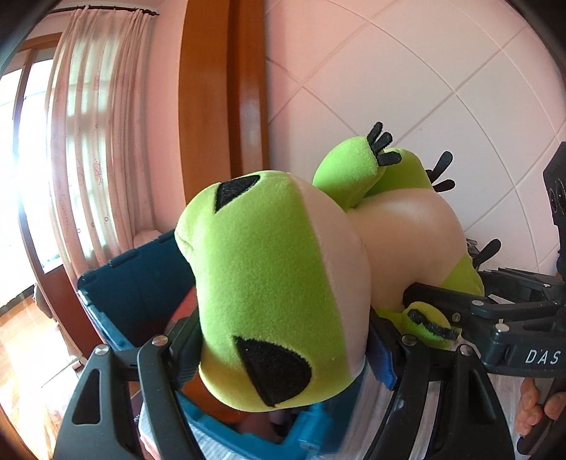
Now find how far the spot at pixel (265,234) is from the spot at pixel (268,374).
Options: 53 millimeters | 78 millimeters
53 millimeters
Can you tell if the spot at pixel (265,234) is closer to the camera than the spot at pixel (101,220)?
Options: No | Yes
Yes
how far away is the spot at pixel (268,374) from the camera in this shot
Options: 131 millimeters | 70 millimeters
70 millimeters
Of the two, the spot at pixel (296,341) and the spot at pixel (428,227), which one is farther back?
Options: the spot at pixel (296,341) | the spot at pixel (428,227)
the spot at pixel (428,227)
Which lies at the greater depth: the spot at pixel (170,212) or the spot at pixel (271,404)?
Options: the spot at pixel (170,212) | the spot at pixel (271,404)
the spot at pixel (170,212)
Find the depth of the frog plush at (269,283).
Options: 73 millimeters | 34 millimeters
73 millimeters
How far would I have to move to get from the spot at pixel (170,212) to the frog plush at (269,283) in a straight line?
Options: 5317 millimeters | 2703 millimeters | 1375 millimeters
1375 millimeters
